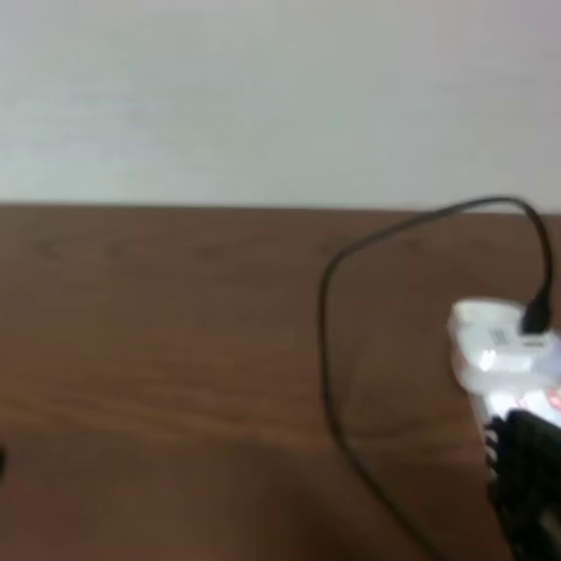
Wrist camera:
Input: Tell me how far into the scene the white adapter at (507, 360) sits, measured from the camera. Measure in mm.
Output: The camera is 332 millimeters from the white adapter at (507, 360).
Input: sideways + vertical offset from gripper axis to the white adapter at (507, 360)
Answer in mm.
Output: Aligning the claw with the white adapter at (507, 360) in the tool frame takes 181 millimeters right and 116 millimeters down.
